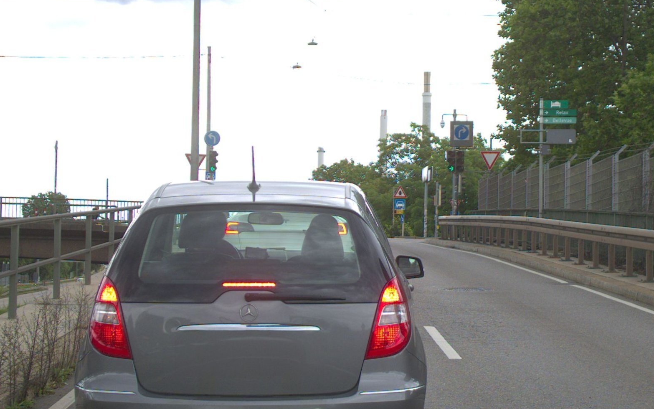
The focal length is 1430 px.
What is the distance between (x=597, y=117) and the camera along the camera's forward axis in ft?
124

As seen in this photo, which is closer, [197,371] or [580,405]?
[197,371]

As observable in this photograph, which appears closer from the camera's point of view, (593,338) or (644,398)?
(644,398)

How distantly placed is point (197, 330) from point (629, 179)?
22556 millimetres

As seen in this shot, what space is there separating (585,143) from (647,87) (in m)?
2.34

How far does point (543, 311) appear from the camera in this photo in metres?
18.4

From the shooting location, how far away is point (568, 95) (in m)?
41.9

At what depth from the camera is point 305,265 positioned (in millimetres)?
7626

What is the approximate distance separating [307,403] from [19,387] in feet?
10.5

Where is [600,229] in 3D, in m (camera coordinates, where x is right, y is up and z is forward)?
(4.96, -0.45, 25.88)

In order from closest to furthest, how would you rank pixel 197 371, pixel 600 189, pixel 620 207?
pixel 197 371, pixel 620 207, pixel 600 189

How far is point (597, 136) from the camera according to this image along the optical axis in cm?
3995

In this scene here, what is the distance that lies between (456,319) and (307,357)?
10.5 meters

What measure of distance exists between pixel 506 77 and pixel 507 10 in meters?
2.15

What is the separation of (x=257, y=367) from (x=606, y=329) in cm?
964

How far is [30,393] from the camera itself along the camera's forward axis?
378 inches

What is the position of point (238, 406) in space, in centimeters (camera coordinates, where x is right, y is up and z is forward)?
(-42, -95, 679)

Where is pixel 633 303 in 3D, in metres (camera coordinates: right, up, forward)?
(4.23, -1.36, 19.70)

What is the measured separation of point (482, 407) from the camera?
10.3 m

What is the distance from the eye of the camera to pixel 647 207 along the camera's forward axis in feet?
85.4

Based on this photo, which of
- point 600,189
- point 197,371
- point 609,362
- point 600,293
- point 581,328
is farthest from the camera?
point 600,189

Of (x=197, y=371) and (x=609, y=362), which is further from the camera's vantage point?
(x=609, y=362)

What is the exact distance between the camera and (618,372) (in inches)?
477
